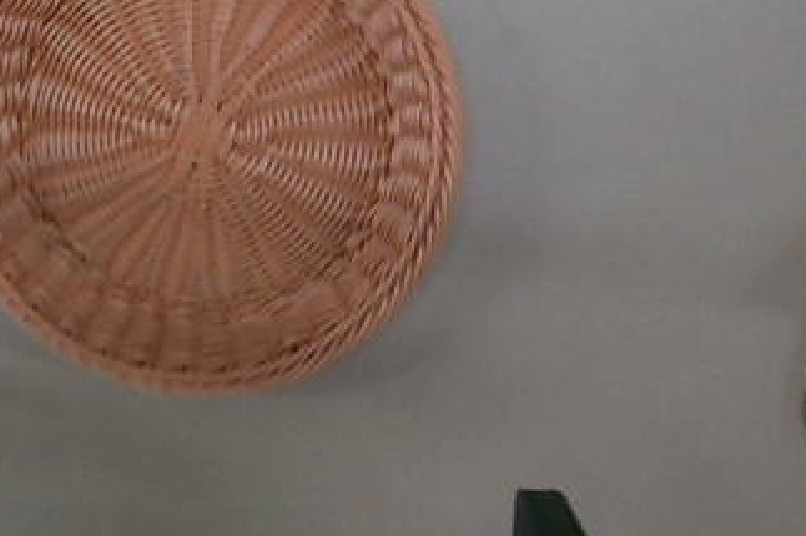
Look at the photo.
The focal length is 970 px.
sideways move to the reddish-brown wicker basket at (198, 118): 5.0 centimetres to the left
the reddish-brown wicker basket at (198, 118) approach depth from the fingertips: 41.7 centimetres
